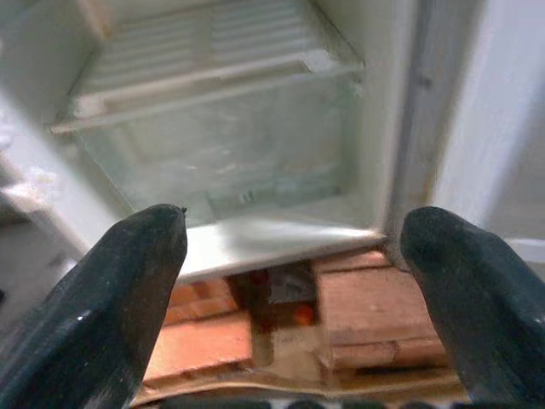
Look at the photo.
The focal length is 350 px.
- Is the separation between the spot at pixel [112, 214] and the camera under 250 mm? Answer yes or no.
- no
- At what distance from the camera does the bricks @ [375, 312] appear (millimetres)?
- 500 mm
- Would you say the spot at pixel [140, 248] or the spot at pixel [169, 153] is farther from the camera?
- the spot at pixel [169, 153]
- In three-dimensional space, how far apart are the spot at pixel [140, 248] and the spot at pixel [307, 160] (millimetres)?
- 467 mm
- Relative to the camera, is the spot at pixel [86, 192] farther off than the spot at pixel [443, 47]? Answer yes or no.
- yes
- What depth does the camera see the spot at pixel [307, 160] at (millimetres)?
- 525 mm
